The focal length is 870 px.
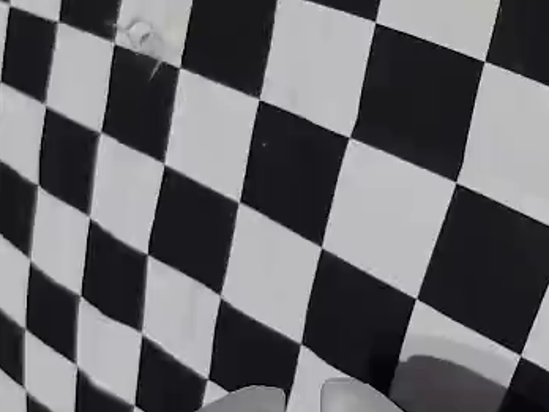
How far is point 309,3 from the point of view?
5.61 inches

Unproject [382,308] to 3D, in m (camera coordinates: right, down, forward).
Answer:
(0.018, 0.017, 0.145)

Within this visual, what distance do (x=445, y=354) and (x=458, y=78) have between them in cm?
4.5

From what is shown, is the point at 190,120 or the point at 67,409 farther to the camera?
the point at 67,409

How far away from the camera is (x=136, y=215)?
18.0cm

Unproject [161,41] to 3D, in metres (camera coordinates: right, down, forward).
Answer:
(-0.022, -0.032, 0.166)

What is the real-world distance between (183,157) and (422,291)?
56mm

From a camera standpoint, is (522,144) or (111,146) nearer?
(522,144)

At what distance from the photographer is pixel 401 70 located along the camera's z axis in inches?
5.27

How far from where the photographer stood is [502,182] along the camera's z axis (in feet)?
0.415

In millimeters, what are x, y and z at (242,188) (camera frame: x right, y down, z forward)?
(-6, -3, 160)

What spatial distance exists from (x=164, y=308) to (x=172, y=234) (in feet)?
0.056

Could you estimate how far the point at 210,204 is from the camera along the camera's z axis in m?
0.166

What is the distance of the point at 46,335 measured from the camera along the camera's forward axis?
0.693 ft

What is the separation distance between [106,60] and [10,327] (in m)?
0.085

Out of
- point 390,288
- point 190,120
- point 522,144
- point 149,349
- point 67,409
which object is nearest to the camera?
point 522,144

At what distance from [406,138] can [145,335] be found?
80mm

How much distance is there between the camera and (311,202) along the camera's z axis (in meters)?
0.150

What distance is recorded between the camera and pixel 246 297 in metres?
0.164

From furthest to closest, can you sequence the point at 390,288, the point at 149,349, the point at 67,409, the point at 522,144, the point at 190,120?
the point at 67,409
the point at 149,349
the point at 190,120
the point at 390,288
the point at 522,144

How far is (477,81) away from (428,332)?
0.139ft

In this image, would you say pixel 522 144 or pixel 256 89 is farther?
pixel 256 89

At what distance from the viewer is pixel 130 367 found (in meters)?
0.192
